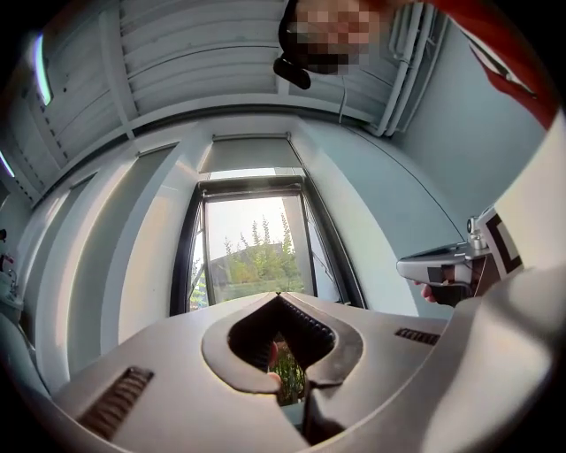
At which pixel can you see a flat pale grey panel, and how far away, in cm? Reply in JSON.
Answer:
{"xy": [248, 156], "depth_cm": 92.2}

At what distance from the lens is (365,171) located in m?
0.583

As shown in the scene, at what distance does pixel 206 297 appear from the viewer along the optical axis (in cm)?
69.3

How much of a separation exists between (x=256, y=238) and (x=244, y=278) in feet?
0.858

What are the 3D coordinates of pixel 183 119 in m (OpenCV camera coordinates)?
(-0.965, -1.070, 0.921)

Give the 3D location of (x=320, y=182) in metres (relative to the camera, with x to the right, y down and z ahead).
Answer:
(0.228, -0.268, 0.745)

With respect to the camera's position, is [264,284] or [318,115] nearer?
[264,284]

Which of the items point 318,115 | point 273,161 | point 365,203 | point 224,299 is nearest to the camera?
point 365,203

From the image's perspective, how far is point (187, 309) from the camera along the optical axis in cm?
42.4

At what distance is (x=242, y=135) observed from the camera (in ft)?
3.537

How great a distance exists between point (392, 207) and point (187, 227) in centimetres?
91.8

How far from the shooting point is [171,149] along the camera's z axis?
36.48 inches

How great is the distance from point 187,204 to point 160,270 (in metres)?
0.377

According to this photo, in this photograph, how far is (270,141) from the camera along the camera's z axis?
1114 millimetres

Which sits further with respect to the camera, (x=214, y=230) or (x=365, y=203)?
(x=214, y=230)

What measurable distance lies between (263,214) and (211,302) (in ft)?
2.114

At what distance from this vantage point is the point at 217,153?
0.928 meters

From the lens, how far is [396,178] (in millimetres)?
619
